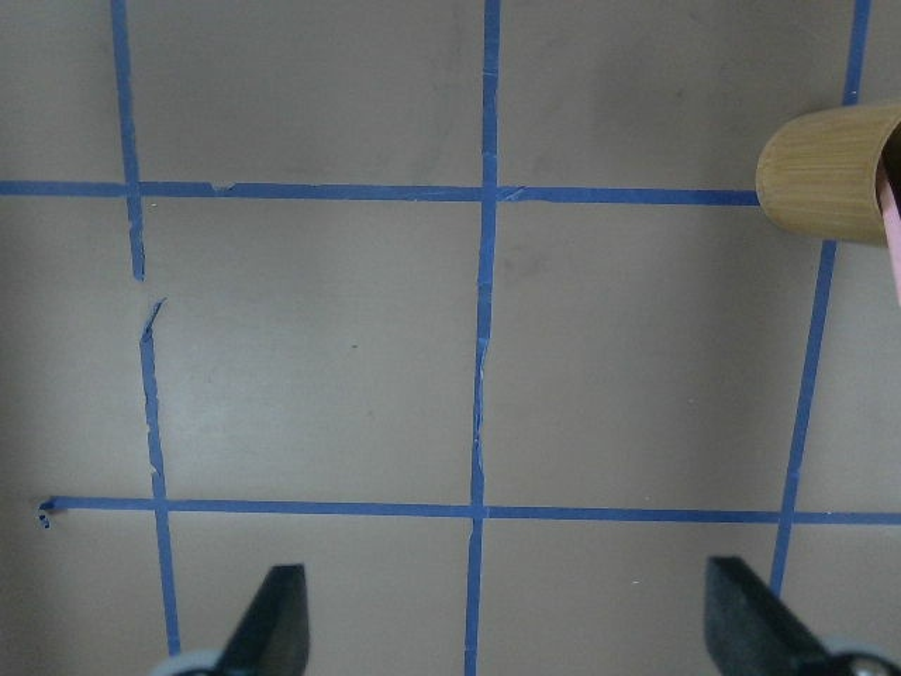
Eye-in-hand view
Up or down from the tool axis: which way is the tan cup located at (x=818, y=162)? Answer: Up.
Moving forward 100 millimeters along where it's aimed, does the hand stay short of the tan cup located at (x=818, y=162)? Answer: Yep.
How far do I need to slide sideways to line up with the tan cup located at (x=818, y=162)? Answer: Right: 193 millimeters.
